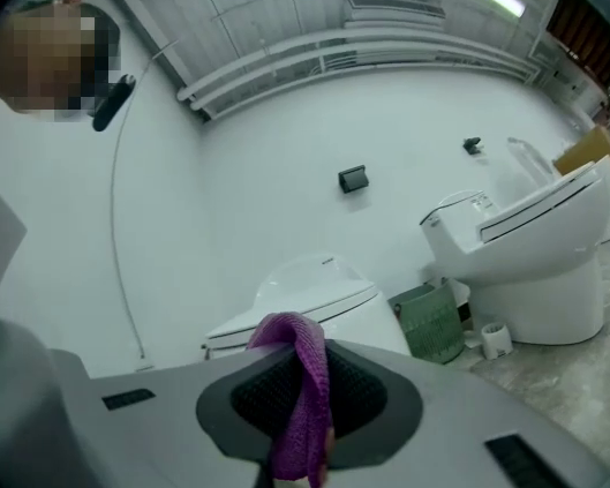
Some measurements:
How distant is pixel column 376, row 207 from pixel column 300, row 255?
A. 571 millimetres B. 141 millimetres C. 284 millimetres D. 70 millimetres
A
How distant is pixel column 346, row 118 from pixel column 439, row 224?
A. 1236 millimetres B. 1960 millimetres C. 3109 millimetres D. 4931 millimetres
A
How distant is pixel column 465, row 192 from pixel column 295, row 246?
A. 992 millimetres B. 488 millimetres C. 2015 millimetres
A
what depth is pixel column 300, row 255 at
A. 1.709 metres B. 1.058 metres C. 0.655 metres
B
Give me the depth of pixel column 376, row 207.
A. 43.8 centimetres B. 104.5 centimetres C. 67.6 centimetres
B
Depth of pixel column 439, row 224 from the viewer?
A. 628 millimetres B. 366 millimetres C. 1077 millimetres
A
